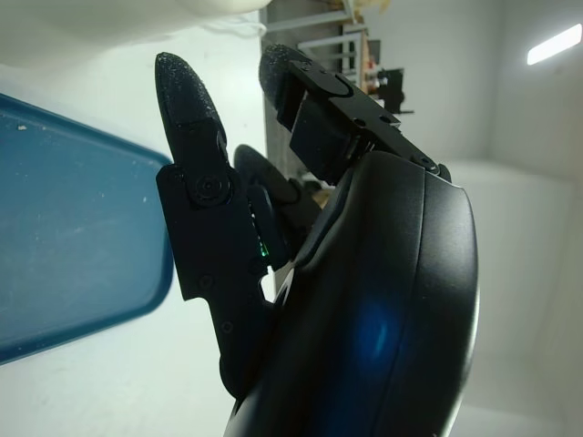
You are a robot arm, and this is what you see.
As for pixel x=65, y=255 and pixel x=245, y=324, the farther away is pixel x=65, y=255.
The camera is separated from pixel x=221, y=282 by 71 mm.
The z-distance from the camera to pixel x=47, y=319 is 188 mm.
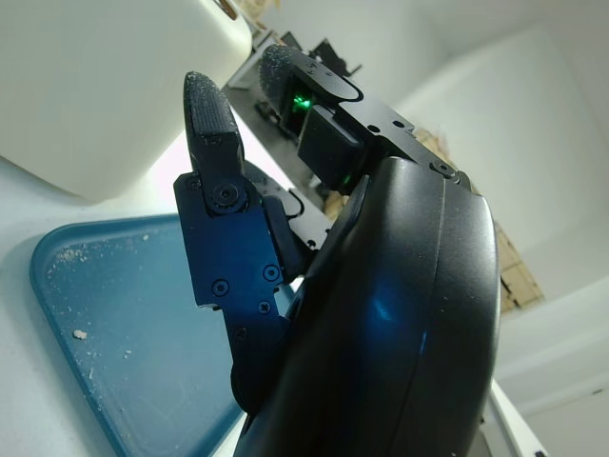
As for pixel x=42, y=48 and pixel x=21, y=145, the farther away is pixel x=21, y=145.
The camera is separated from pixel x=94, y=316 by 147 mm.
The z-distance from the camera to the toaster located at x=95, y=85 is 139 mm.
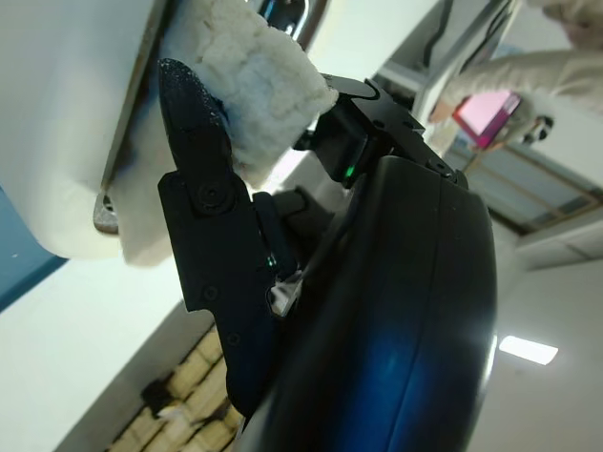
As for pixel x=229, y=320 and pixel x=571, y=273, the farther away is pixel x=571, y=273.
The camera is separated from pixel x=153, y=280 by 485 mm.
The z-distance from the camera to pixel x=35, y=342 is 354 mm.
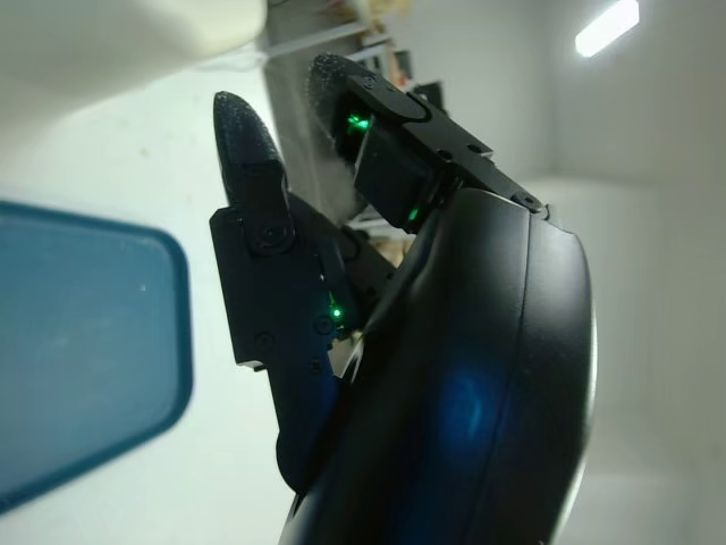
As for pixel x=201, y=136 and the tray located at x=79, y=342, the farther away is pixel x=201, y=136.
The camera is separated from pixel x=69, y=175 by 206 mm.
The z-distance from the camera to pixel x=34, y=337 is 184 mm.
